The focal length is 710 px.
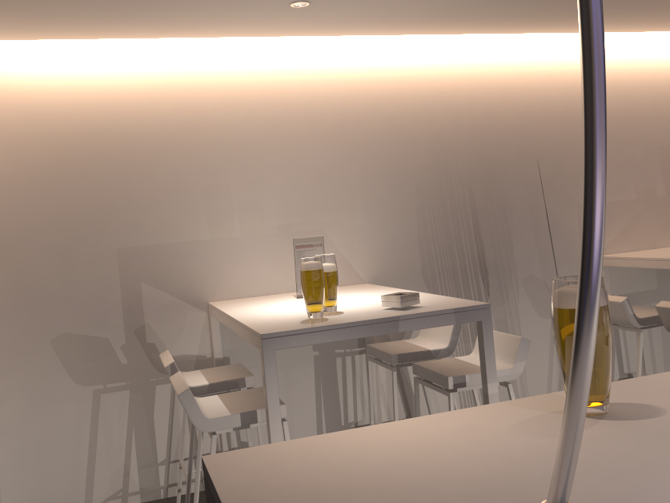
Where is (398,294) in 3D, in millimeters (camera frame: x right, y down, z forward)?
(281, 190, 3177)

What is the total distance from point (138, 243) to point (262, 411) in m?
1.52

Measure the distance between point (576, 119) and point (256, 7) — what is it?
251 cm

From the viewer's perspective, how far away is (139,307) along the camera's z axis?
404cm

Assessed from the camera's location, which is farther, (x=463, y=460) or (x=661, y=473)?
(x=463, y=460)

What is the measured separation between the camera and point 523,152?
15.7ft

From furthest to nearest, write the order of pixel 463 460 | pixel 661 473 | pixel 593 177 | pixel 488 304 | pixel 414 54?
pixel 414 54
pixel 488 304
pixel 463 460
pixel 661 473
pixel 593 177

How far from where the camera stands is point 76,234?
12.9 feet

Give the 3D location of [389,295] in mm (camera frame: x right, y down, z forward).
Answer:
(239, 191, 3133)

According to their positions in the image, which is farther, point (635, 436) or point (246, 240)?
point (246, 240)

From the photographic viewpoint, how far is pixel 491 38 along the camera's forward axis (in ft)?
15.5

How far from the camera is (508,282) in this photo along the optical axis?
4771 mm

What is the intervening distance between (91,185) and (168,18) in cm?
104

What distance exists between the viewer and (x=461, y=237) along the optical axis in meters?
4.66

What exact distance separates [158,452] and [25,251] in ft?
4.45

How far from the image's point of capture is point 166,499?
4.08m

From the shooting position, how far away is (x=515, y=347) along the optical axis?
3374mm

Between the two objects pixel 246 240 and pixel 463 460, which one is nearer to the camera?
pixel 463 460

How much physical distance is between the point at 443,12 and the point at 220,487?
11.1 feet

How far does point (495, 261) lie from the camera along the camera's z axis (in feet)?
15.5

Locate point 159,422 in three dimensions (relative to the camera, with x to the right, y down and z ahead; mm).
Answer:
(-1008, 982, 4085)

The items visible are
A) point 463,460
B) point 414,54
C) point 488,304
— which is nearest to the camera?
point 463,460

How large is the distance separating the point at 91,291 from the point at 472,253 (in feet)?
7.85
